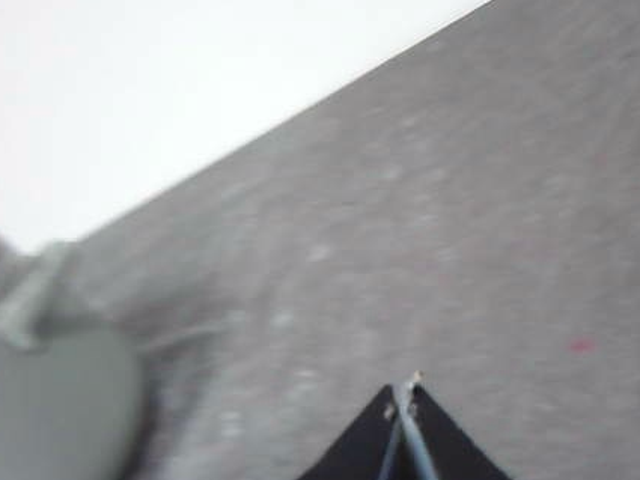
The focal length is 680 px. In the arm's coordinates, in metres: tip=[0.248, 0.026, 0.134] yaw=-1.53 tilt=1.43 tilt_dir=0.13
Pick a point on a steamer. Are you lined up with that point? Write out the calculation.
Steamer: at (15, 396)
Spot straight below the gripper: below the picture
Gap right in the picture: about -0.233 m
Gap up in the picture: about 0.156 m
Picture right, in the arm's axes = (cos(yaw), sin(yaw)) = (cos(-1.53), sin(-1.53)) = (0.041, -0.999)
Picture up, in the arm's axes = (-sin(yaw), cos(yaw)) = (0.999, 0.041)
Move = gap right * picture right + gap up * picture up = -0.233 * (0.041, -0.999) + 0.156 * (0.999, 0.041) = (0.146, 0.239) m
Target = tip + move = (0.248, 0.026) + (0.146, 0.239) = (0.394, 0.265) m
Length of the move = sqrt(0.146^2 + 0.239^2) = 0.280 m
Lined up (within 0.02 m)? 0.280 >= 0.02, so no
